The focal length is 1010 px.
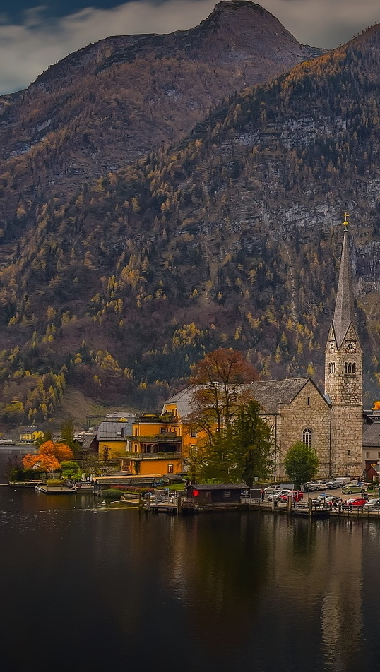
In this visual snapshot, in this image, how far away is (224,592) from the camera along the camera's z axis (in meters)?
63.0

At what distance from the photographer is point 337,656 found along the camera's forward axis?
50.6 metres

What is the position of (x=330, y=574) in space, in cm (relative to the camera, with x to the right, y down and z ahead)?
(954, 1620, 6857)

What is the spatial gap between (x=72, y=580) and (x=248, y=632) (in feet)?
52.6

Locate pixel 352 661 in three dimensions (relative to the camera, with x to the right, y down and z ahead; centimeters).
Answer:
(801, 1608, 5000)

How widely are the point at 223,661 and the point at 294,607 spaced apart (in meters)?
11.5

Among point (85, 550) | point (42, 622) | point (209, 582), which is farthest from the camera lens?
point (85, 550)

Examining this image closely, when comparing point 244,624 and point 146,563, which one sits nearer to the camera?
point 244,624

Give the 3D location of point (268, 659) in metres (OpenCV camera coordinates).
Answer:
(3.83, 15.90, 49.63)

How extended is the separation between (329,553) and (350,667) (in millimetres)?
27559

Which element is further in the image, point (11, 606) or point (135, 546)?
point (135, 546)

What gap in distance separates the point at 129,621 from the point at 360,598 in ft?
49.7

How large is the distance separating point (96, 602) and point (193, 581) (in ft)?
26.3

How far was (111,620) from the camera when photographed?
5615cm

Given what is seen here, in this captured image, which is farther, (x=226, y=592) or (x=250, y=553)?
(x=250, y=553)

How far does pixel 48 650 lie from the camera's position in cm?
5067

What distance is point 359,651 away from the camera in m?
51.4

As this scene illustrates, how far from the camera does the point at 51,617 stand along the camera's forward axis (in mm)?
56724

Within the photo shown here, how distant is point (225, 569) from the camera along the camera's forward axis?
70029mm

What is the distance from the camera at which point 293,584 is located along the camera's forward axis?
65.9 meters

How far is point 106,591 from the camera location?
63019mm

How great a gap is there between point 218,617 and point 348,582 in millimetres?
12842

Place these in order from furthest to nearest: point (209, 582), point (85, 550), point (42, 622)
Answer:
1. point (85, 550)
2. point (209, 582)
3. point (42, 622)
